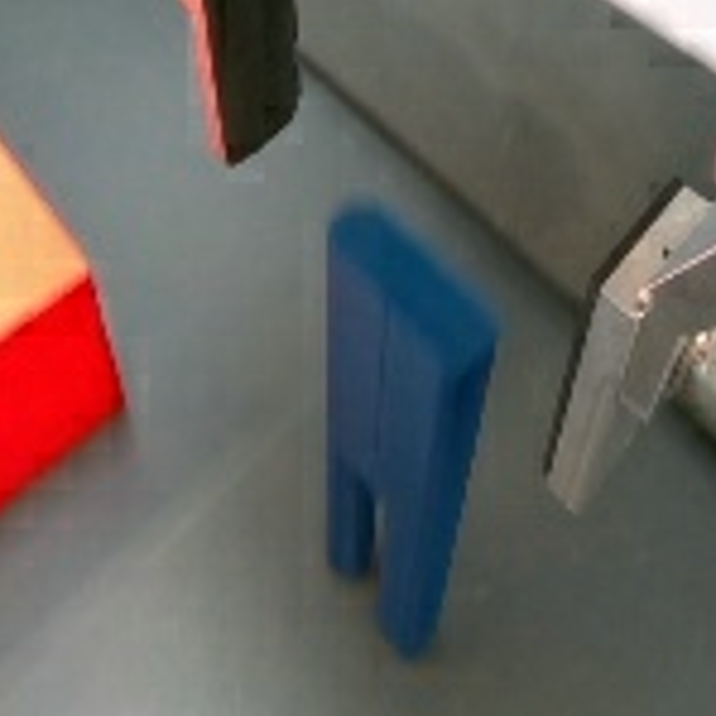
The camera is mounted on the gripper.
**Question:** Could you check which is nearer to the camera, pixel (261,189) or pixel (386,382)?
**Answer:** pixel (386,382)

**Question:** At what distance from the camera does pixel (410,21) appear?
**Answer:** 31.5 centimeters

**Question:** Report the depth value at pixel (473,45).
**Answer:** 30.0 centimeters

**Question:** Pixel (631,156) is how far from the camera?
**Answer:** 26.5 centimeters

